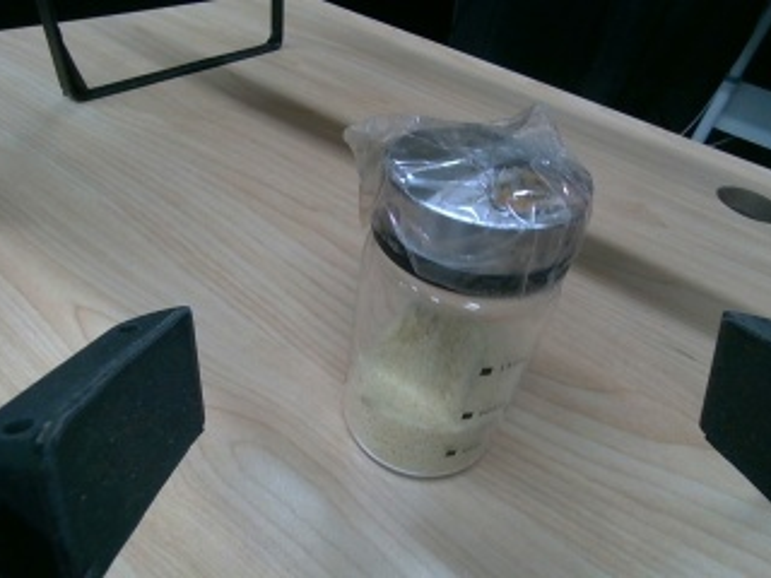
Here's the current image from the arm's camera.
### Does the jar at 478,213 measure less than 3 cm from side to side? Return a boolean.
false

